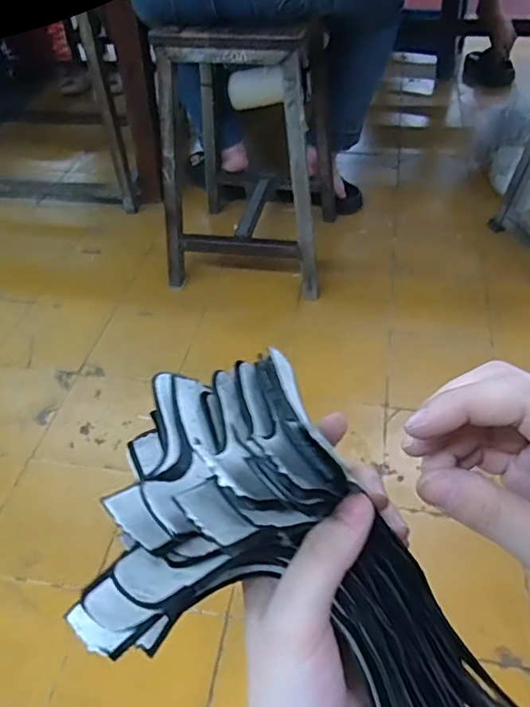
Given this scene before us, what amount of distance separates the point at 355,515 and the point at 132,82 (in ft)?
4.27

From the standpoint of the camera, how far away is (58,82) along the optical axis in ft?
6.67

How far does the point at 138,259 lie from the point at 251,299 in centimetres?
31.0

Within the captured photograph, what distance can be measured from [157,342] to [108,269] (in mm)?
283

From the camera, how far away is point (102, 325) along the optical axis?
1.17 metres

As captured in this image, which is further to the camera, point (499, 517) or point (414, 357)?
point (414, 357)

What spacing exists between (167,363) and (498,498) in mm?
930

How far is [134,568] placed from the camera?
193 millimetres

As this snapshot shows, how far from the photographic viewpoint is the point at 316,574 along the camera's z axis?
0.21 m

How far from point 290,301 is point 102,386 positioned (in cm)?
42.6

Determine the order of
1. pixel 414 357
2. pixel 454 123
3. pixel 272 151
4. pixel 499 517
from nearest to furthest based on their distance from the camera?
pixel 499 517
pixel 414 357
pixel 272 151
pixel 454 123

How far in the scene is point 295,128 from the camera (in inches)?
38.31

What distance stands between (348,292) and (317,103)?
409mm

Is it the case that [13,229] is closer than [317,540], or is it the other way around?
[317,540]

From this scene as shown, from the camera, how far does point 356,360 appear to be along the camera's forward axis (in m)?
1.08

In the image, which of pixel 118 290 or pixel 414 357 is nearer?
pixel 414 357

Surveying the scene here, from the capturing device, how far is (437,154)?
164.1 cm

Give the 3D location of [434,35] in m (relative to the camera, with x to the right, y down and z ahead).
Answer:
(0.600, -1.122, 1.972)

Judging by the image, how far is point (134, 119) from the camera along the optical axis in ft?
4.41

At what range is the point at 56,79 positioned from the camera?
2031mm

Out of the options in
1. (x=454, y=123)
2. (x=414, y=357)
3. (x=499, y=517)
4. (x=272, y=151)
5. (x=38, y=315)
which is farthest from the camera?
(x=454, y=123)

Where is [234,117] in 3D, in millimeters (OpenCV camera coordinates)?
(-68, -520, 1232)

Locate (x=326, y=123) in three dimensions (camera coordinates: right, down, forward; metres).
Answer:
(0.136, -0.507, 1.233)
